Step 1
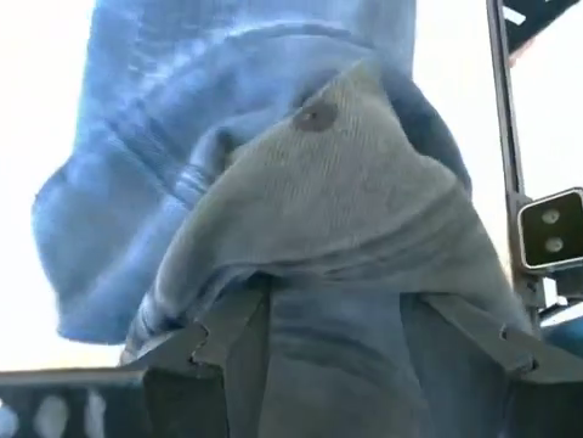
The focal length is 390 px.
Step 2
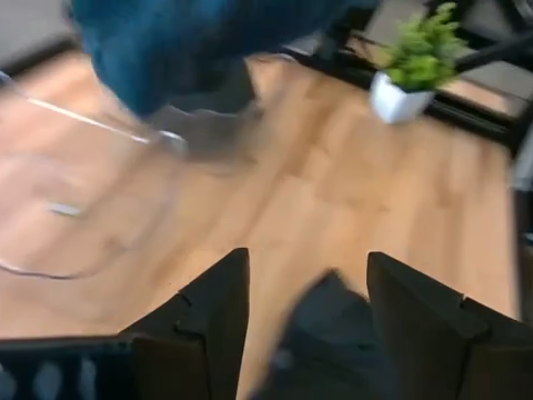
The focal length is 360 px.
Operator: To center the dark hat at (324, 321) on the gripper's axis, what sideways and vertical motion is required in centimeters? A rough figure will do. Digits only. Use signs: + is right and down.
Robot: (3, 16)
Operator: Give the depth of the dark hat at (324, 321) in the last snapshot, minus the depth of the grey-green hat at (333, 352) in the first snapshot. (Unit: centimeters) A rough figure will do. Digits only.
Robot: 23
